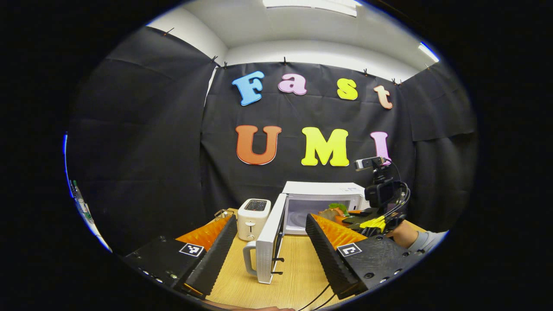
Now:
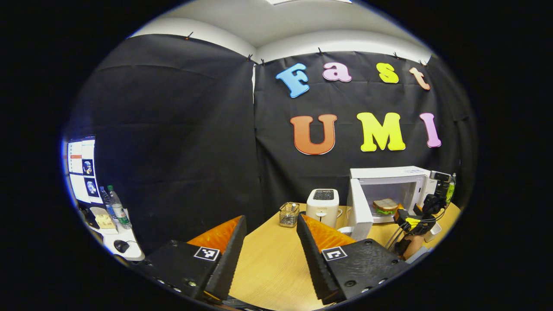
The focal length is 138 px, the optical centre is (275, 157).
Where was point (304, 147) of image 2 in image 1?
[245, 156]
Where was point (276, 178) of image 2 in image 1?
[216, 184]
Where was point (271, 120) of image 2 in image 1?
[217, 126]
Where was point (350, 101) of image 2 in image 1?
[298, 114]
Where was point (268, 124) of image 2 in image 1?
[213, 129]
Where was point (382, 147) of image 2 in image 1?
[323, 162]
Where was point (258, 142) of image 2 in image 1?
[202, 147]
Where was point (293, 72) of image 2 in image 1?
[250, 80]
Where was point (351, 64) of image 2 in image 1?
[311, 77]
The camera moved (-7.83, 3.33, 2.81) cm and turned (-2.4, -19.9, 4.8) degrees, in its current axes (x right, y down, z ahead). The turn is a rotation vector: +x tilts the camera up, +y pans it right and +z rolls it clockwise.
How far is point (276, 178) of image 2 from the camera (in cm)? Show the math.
In image 1: (216, 184)
Lens distortion: too large to triangulate
Estimated depth ≈ 100.5 cm
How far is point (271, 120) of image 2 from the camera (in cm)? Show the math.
In image 1: (217, 126)
Lens distortion: too large to triangulate
Estimated depth ≈ 99.8 cm
